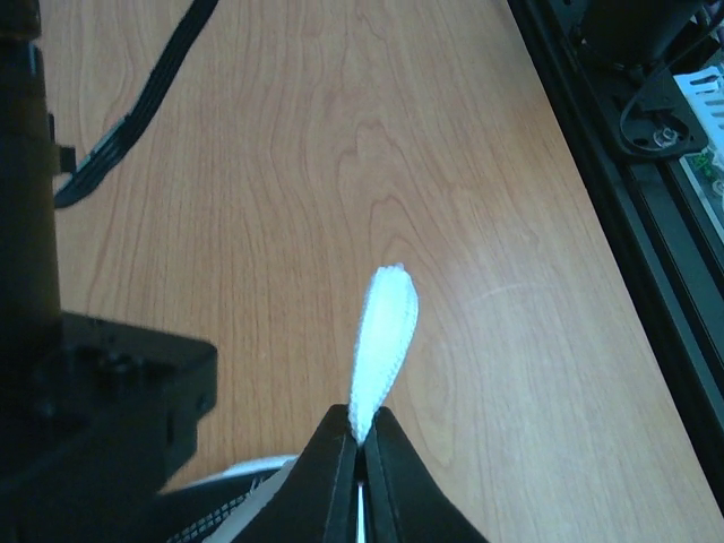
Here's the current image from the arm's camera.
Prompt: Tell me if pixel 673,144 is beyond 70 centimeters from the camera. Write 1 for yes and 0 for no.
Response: 0

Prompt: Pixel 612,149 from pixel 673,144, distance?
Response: 4.1 centimeters

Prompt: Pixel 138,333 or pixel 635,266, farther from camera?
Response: pixel 635,266

